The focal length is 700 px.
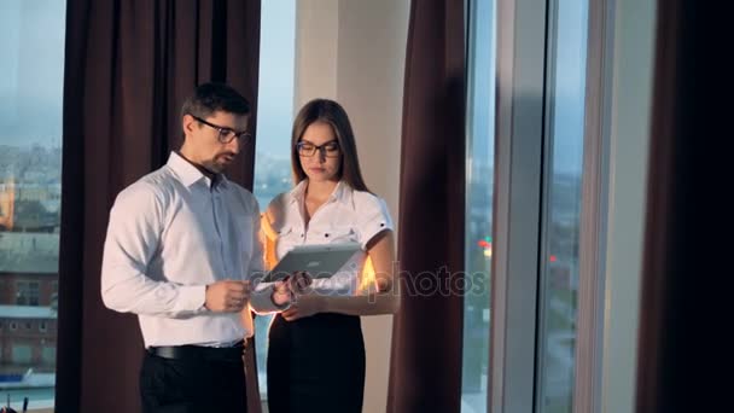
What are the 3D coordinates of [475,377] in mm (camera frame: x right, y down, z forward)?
(493, 780, 3203)

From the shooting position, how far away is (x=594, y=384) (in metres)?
1.90

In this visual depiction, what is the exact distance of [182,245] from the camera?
1817mm

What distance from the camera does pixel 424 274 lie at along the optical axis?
280cm

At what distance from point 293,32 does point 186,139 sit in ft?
4.89

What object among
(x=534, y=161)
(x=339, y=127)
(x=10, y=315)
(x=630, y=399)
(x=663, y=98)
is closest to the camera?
(x=663, y=98)

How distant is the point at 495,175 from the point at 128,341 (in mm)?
1639

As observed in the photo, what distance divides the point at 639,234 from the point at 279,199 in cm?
106

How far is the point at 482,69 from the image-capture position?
10.1 feet

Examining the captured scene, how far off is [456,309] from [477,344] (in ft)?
1.67

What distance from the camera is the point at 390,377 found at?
2.97m

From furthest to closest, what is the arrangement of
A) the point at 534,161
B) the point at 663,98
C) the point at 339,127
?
the point at 534,161 → the point at 339,127 → the point at 663,98

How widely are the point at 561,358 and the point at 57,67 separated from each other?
2.34 metres

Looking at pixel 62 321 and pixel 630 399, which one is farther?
pixel 62 321

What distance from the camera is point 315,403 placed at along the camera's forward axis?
2.04m

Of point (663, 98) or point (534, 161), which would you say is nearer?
point (663, 98)

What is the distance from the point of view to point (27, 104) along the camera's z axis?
295cm

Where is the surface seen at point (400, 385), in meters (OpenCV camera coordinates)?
(0.13, 0.72, 2.82)

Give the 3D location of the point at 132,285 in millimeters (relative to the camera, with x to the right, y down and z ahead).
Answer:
(-577, 194, 1726)

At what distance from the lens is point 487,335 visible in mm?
3049

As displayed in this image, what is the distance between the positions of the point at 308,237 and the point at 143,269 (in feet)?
1.69

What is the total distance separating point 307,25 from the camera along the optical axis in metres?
3.16
